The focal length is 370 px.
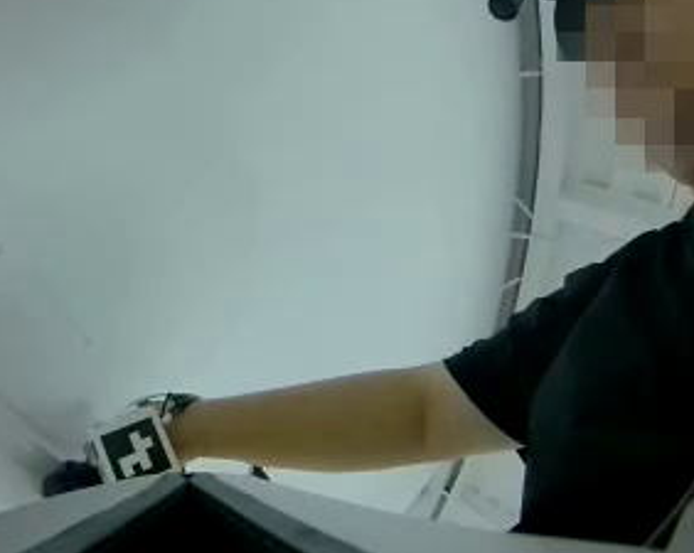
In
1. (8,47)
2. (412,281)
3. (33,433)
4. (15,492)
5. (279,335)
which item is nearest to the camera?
(8,47)

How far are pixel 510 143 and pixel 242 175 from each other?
150.0cm

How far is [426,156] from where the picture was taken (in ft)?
3.153

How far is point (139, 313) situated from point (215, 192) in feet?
0.619

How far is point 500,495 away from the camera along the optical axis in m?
3.955

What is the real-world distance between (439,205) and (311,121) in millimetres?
617

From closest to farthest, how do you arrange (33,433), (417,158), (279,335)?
(33,433) → (279,335) → (417,158)

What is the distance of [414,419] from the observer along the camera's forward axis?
40.5 cm

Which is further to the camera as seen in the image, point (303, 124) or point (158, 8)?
point (303, 124)

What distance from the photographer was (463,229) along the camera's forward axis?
135.8 cm

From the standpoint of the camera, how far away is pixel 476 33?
108.3 cm

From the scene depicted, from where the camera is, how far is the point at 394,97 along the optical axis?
767 mm

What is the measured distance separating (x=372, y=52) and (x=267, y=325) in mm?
534

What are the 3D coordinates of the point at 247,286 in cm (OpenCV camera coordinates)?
(-14.9, 1.5, 56.0)

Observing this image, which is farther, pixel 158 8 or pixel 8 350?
pixel 158 8

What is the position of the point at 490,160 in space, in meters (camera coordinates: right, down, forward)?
(0.550, -0.420, 1.449)

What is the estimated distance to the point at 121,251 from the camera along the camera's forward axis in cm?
36.8

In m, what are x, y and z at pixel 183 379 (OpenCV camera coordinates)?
(-0.234, 0.158, 0.503)

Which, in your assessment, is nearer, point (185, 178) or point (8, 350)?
point (8, 350)

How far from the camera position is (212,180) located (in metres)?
0.452

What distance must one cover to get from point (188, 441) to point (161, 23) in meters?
0.454

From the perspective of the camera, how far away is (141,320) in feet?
1.365

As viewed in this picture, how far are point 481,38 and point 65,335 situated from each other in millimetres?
1359
